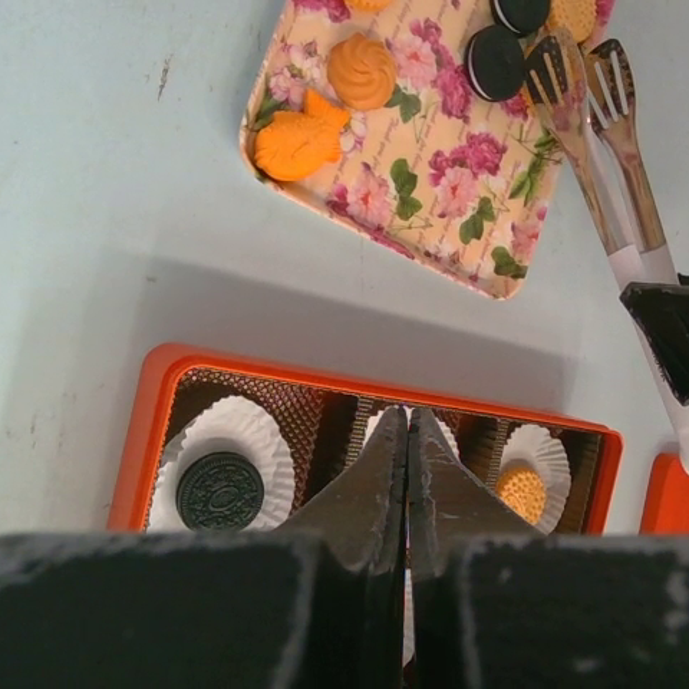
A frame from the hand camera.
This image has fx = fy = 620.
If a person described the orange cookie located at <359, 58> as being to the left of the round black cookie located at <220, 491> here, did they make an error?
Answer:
Yes.
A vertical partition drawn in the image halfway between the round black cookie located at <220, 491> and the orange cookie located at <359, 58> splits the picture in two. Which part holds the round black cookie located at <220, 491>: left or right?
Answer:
Left.
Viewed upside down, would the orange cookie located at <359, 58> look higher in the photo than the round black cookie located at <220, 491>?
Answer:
No.
